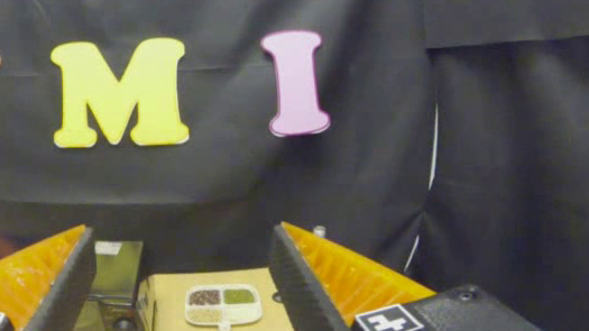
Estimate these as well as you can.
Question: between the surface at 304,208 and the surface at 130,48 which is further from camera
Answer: surface at 304,208

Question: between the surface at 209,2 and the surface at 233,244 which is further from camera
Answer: surface at 233,244

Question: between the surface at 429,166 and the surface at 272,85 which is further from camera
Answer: surface at 429,166

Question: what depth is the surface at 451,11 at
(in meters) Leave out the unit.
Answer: 0.886

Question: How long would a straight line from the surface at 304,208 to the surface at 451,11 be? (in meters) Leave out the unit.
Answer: 0.752

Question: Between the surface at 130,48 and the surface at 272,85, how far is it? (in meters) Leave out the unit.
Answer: 0.374

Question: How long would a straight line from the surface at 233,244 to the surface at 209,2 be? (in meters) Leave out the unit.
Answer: 0.731

